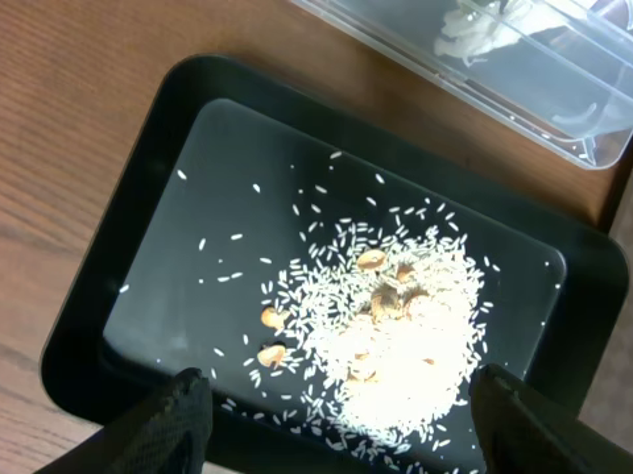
**Could you figure out which of the point at 501,28 and the point at 442,450 is farther away? Return JSON.**
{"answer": "point at 442,450"}

**How far does the point at 66,253 lie from the point of view of this shot (centimeters)? Return JSON.**
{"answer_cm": 24.2}

**What's the camera depth reading for the point at 381,224 (centimeters)? Return JSON.**
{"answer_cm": 25.3}

**Please tell me the depth of the point at 211,111 as seen from the camera. (in centimeters) Return JSON.**
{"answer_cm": 24.4}

**What depth would a depth sensor at the camera report for the point at 567,319 (centimeters)? Return JSON.**
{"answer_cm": 25.7}

**So how far away from us is the point at 397,21 in this picture (centimeters)? Return JSON.**
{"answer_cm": 23.4}

**The point at 66,253 is how far from the point at 567,319 (centimeters)? Return JSON.**
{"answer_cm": 29.7}

